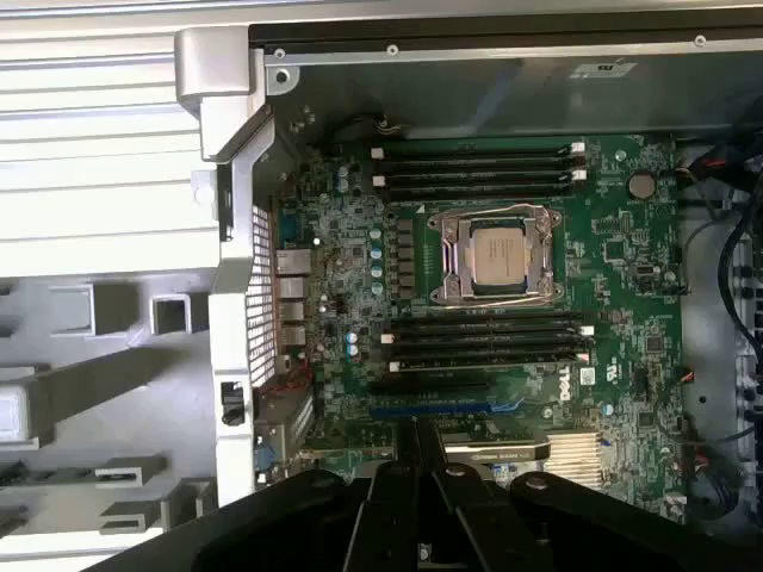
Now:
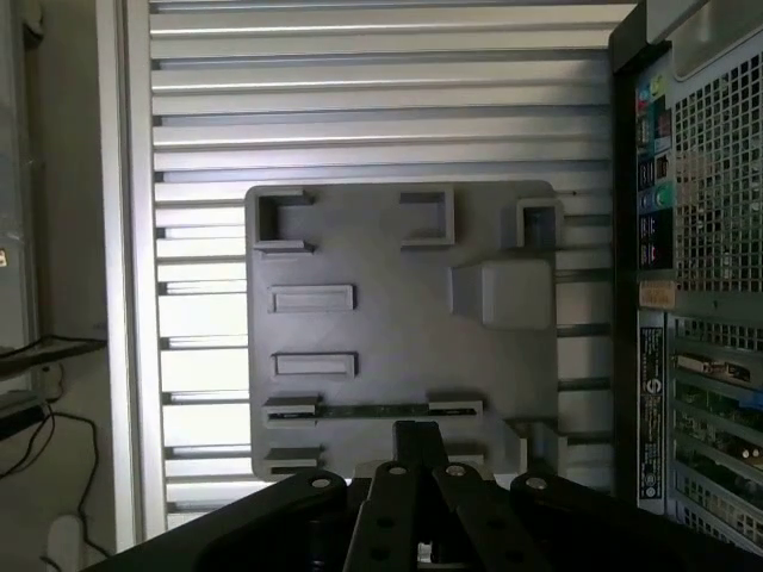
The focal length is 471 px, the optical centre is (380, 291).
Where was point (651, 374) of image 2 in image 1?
hidden
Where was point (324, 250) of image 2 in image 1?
[19, 335]
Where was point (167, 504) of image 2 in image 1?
out of view
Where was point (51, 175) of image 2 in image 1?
out of view
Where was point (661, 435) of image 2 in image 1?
hidden
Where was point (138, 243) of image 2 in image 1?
out of view
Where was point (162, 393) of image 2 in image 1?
out of view
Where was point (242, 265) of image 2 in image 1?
out of view
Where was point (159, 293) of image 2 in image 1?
out of view
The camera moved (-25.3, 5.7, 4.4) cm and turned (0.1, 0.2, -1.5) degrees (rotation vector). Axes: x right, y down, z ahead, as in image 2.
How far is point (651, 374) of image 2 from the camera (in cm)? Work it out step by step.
In image 1: hidden, so can't triangulate
Depth ≈ 31.7 cm
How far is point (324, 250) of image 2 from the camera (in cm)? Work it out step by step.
In image 1: (19, 335)
Lens distortion: small
With the camera's turn undone = (19, 335) rotated by (-0.1, -0.2, 1.5) degrees = (15, 326)
Parallax in x = 15 - 324 = -309 px
Pixels from centre = 15 - 380 = -365 px
Depth = (focal length · move right - pixels from centre · move ahead) / parallax = (471 · (-25.3) - (-365) · 4.4) / (-309) = (-11916.3 - (-1606)) / (-309) = -10310.3 / (-309) = 33.4 cm
